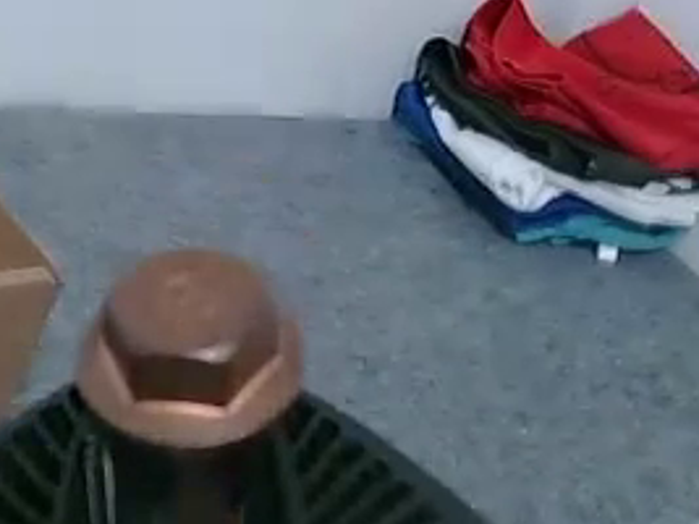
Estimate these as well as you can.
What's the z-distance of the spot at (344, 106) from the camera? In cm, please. 78.2
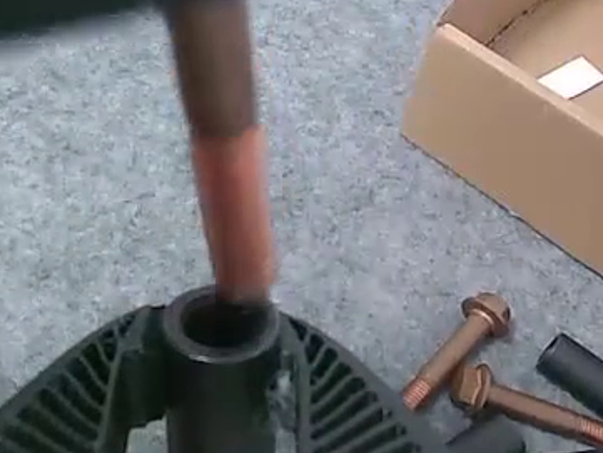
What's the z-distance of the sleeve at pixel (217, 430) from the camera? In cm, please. 12.4
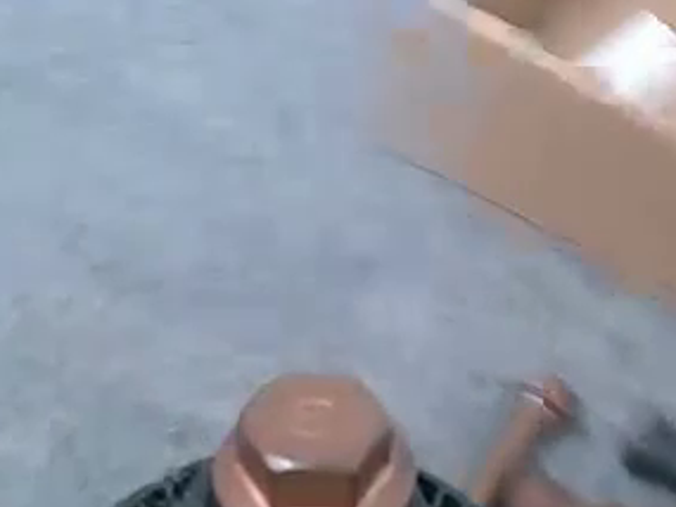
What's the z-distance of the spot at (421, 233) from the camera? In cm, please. 34.1
